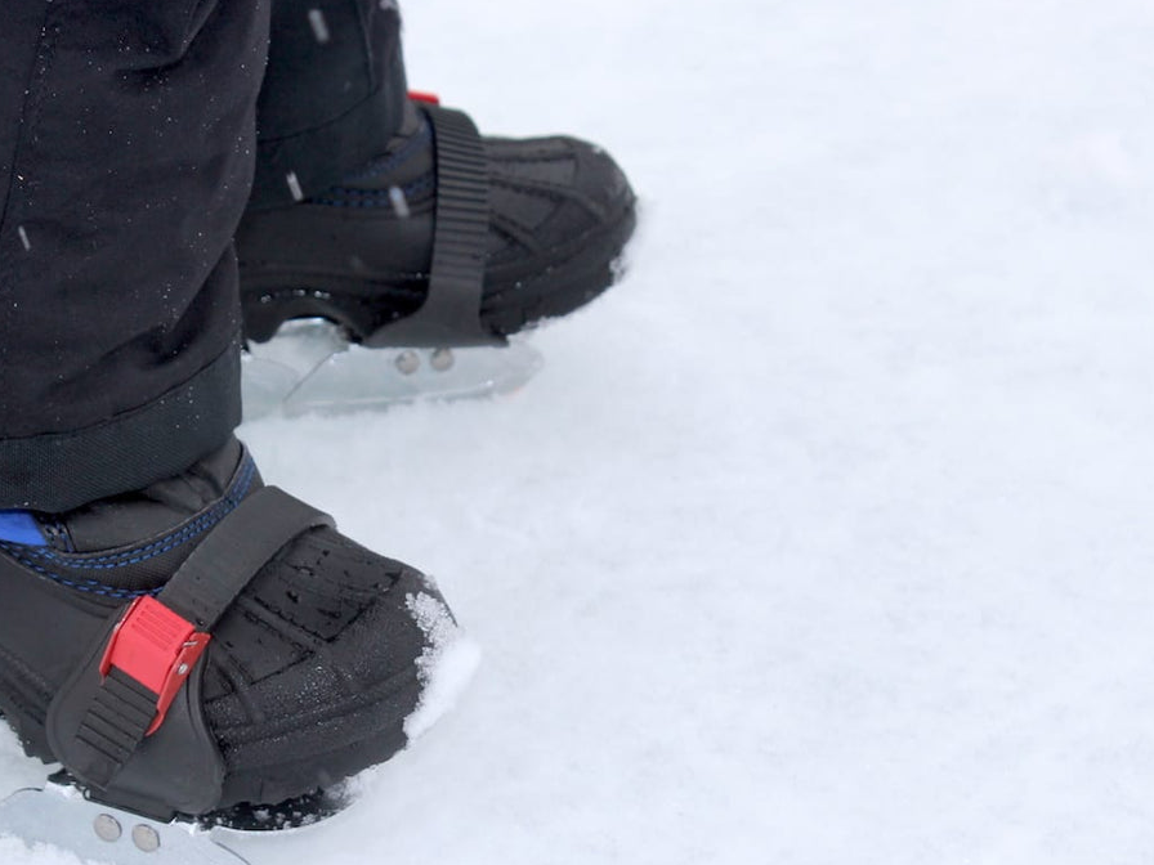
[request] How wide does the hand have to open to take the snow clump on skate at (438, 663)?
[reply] roughly 0.7 in
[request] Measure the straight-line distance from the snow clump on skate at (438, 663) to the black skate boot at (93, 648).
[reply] roughly 3.8 in
